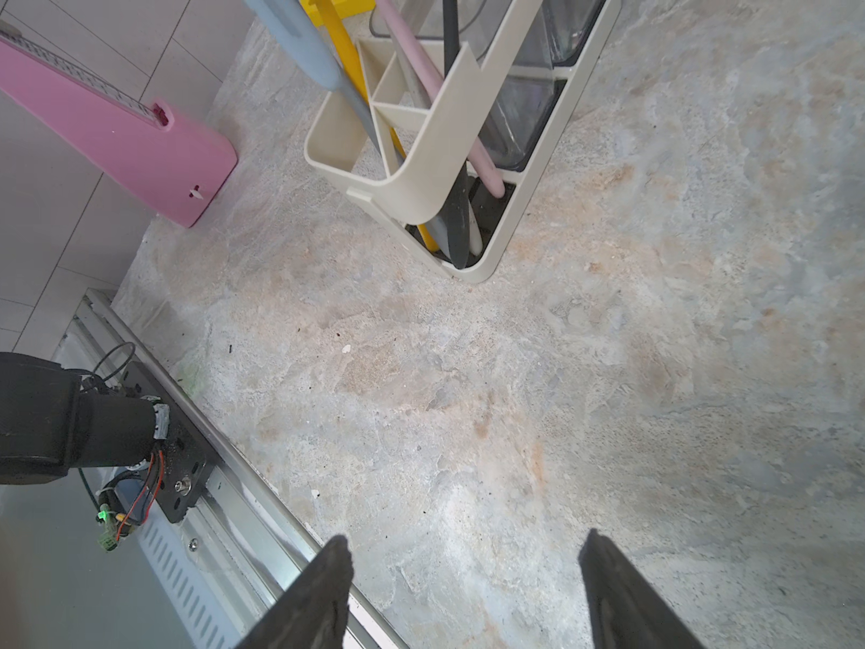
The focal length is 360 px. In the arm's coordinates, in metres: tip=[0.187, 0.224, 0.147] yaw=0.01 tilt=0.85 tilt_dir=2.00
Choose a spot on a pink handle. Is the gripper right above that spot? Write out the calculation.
Pink handle: pixel (408, 44)
Going straight down, the gripper lands at: (566, 502)
Offset right in the picture ≈ -0.041 m
Offset up in the picture ≈ 0.204 m
Picture right, in the arm's axes = (cos(yaw), sin(yaw)) = (cos(0.01), sin(0.01)) = (1.000, 0.010)
Picture up, in the arm's axes = (-sin(yaw), cos(yaw)) = (-0.010, 1.000)
Move = offset right × picture right + offset up × picture up = -0.041 × (1.000, 0.010) + 0.204 × (-0.010, 1.000) = (-0.043, 0.204) m
Target = tip + move = (0.187, 0.224) + (-0.043, 0.204) = (0.144, 0.428) m
Distance to move = √((-0.043)² + 0.204²) = 0.208 m
Lined up (within 0.02 m)? 0.208 ≥ 0.02, so no
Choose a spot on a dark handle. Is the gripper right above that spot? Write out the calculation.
Dark handle: pixel (458, 213)
Going straight down, the gripper lands at: (566, 502)
Offset right in the picture ≈ -0.043 m
Offset up in the picture ≈ 0.156 m
Picture right, in the arm's axes = (cos(yaw), sin(yaw)) = (cos(0.01), sin(0.01)) = (1.000, 0.010)
Picture up, in the arm's axes = (-sin(yaw), cos(yaw)) = (-0.010, 1.000)
Move = offset right × picture right + offset up × picture up = -0.043 × (1.000, 0.010) + 0.156 × (-0.010, 1.000) = (-0.045, 0.156) m
Target = tip + move = (0.187, 0.224) + (-0.045, 0.156) = (0.142, 0.380) m
Distance to move = √((-0.045)² + 0.156²) = 0.162 m
Lined up (within 0.02 m)? 0.162 ≥ 0.02, so no
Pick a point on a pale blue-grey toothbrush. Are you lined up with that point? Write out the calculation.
Pale blue-grey toothbrush: pixel (313, 53)
Going straight down, the gripper lands at: (566, 502)
Offset right in the picture ≈ -0.082 m
Offset up in the picture ≈ 0.197 m
Picture right, in the arm's axes = (cos(yaw), sin(yaw)) = (cos(0.01), sin(0.01)) = (1.000, 0.010)
Picture up, in the arm's axes = (-sin(yaw), cos(yaw)) = (-0.010, 1.000)
Move = offset right × picture right + offset up × picture up = -0.082 × (1.000, 0.010) + 0.197 × (-0.010, 1.000) = (-0.084, 0.196) m
Target = tip + move = (0.187, 0.224) + (-0.084, 0.196) = (0.103, 0.420) m
Distance to move = √((-0.084)² + 0.196²) = 0.213 m
Lined up (within 0.02 m)? 0.213 ≥ 0.02, so no
